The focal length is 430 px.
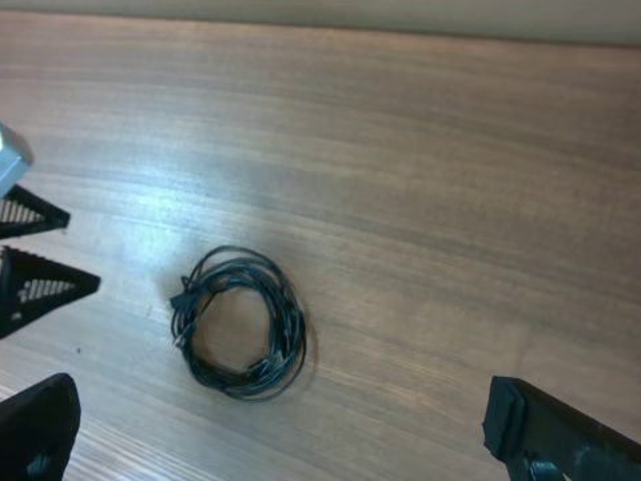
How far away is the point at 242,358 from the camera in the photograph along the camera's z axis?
1.476 feet

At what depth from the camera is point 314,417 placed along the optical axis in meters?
0.423

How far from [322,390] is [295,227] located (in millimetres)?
169

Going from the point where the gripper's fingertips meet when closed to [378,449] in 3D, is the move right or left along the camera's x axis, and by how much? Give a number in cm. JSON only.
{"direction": "right", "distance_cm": 6.0}

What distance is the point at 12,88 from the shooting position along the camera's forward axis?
1.992 feet

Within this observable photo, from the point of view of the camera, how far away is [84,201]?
0.535m

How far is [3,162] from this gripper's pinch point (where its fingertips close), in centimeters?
27.7

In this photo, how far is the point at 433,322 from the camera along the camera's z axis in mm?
421

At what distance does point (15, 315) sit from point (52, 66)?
1.549 feet

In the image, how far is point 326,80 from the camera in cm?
50.1

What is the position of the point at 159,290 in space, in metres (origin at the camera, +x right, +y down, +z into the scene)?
(-0.185, 0.058, 0.486)

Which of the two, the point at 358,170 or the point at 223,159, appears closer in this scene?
the point at 358,170

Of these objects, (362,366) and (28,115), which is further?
(28,115)

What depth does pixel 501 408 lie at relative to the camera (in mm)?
96

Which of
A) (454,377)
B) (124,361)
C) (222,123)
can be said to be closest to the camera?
(454,377)

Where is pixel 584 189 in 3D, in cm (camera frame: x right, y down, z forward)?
(24.6, -4.8, 42.1)

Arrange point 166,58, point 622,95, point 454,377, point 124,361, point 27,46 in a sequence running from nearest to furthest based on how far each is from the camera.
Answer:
point 454,377 → point 622,95 → point 124,361 → point 166,58 → point 27,46

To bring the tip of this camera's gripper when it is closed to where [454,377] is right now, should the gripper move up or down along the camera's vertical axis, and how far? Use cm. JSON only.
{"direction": "down", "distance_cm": 9.1}

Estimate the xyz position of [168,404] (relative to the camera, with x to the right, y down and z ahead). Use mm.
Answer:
(-163, 176, 454)

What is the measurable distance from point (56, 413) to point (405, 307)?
0.373m

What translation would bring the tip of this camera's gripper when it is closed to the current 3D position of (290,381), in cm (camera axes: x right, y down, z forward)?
(-2.4, 10.7, 34.0)

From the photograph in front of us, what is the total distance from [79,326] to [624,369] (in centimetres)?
55.7

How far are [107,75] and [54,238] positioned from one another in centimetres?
23.4

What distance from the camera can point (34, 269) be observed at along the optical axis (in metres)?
0.282

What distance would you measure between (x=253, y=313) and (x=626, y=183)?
37.8cm

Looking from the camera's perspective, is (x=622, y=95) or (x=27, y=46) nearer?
(x=622, y=95)

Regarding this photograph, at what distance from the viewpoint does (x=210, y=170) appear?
1.662ft
